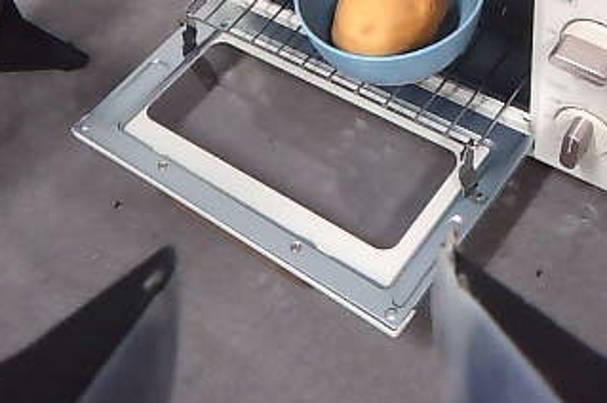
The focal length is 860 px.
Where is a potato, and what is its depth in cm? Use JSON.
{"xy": [392, 6], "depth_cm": 51.6}
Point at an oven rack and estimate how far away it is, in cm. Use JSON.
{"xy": [240, 10], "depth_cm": 68.0}
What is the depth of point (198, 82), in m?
0.695
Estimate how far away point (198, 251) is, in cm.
59.8
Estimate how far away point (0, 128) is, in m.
0.695
